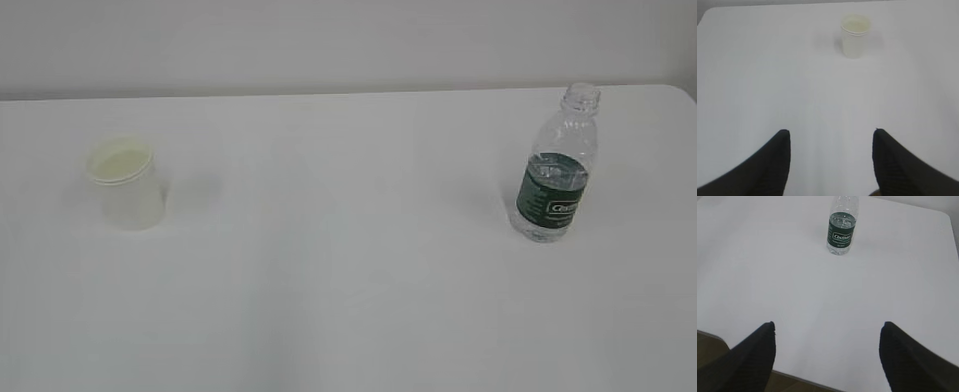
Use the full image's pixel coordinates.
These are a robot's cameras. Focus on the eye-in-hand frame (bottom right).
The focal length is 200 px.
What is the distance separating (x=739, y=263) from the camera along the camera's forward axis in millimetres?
438

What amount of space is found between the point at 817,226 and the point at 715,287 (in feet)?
0.96

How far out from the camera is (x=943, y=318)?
15.74 inches

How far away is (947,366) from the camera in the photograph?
7.5 cm

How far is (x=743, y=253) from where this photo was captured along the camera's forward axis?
0.46 meters

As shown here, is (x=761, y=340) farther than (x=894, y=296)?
No

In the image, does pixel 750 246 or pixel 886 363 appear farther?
pixel 750 246

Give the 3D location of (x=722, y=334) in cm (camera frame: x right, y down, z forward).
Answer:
(-17.9, 8.1, 34.0)

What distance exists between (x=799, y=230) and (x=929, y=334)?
15.10 inches

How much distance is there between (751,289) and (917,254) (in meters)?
0.40

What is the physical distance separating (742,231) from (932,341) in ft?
1.58

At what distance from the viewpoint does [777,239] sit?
495 millimetres

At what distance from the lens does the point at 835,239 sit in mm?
450

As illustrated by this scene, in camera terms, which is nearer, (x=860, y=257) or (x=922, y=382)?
(x=922, y=382)

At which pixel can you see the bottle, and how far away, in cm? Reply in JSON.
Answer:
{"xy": [842, 225], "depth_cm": 42.1}

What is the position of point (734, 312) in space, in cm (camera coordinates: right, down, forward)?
(-17.1, 4.7, 36.7)

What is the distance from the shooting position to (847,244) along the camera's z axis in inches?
18.31

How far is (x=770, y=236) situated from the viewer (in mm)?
500
